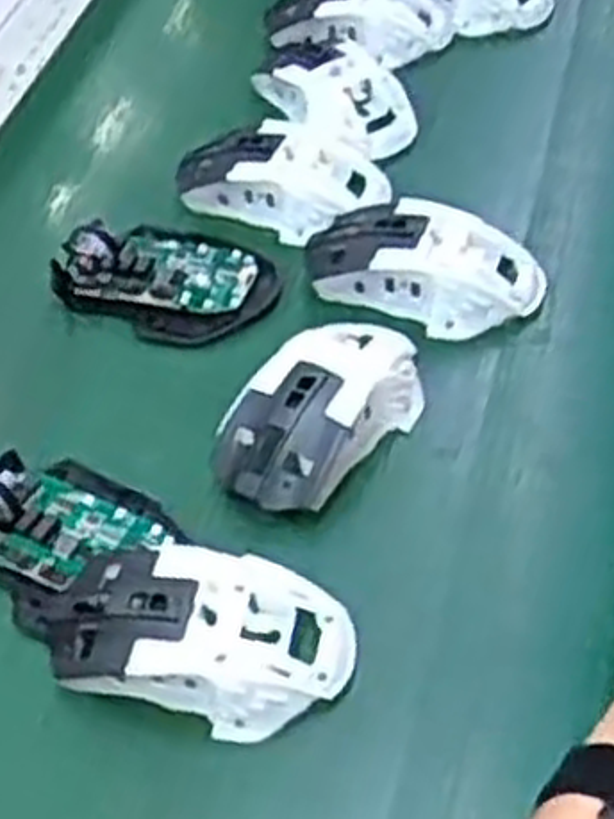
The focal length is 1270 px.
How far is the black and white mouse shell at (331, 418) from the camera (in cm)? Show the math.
Edges: (225, 491), (405, 335)
True span ≈ 10.5 cm
Span in pixels = sqrt((405 - 225)^2 + (491 - 335)^2) = 238 px
Distance from the camera = focal length * true span / span in pixels = 1270 * 10.5 / 238 = 56.0 cm
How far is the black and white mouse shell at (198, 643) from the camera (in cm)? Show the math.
Edges: (63, 592), (348, 686)
True span ≈ 11.5 cm
Span in pixels = sqrt((348 - 63)^2 + (686 - 592)^2) = 300 px
Distance from the camera = focal length * true span / span in pixels = 1270 * 11.5 / 300 = 48.7 cm
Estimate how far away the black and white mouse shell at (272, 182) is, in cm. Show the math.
Edges: (210, 141), (384, 203)
True span ≈ 9.9 cm
Span in pixels = sqrt((384 - 210)^2 + (203 - 141)^2) = 185 px
Distance from the camera = focal length * true span / span in pixels = 1270 * 9.9 / 185 = 68.0 cm
